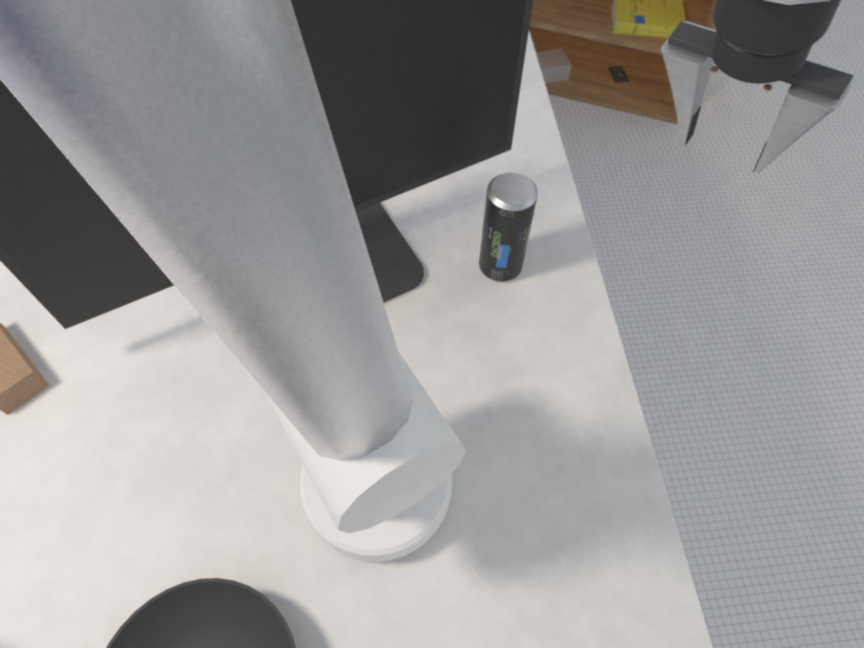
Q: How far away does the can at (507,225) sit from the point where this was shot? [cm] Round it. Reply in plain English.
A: It's about 66 cm away.
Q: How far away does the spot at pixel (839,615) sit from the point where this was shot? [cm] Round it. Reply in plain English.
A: It's about 128 cm away.
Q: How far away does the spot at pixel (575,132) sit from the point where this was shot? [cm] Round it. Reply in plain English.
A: It's about 202 cm away.
